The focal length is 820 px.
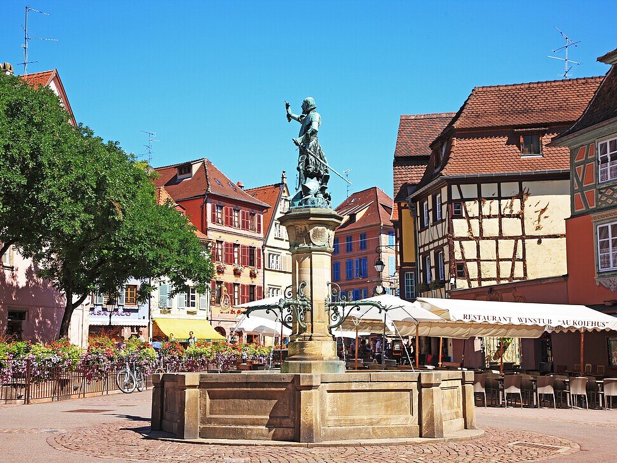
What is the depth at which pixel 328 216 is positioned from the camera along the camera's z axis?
15045mm

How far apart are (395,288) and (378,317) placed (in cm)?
3421

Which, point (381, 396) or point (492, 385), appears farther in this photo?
point (492, 385)

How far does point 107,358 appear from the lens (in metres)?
27.1

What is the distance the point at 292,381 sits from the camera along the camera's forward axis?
1197 centimetres

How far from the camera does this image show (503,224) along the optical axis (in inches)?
1508

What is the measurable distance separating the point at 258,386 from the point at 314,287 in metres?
3.05

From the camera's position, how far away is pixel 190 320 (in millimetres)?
58866

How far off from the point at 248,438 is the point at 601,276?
21139mm

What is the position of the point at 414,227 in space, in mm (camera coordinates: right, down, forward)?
(5800, -207, 45046)

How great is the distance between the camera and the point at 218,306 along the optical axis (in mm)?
62231

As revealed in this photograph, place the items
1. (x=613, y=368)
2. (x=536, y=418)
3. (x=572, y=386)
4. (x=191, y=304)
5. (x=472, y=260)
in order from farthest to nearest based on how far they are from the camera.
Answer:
(x=191, y=304)
(x=472, y=260)
(x=613, y=368)
(x=572, y=386)
(x=536, y=418)

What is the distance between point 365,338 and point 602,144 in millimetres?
35270

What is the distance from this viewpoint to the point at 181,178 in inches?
2584

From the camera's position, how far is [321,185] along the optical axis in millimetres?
15590

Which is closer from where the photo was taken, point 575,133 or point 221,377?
point 221,377

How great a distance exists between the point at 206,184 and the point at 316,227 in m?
48.4

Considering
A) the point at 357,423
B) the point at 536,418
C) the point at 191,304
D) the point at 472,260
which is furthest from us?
the point at 191,304

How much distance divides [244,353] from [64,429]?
22107 millimetres

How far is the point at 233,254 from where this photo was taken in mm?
64181

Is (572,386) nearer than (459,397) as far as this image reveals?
No

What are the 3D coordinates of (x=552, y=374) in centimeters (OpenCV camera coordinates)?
(670, 394, 2268)

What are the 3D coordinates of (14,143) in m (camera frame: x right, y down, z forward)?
(-8.94, -2.69, 24.87)
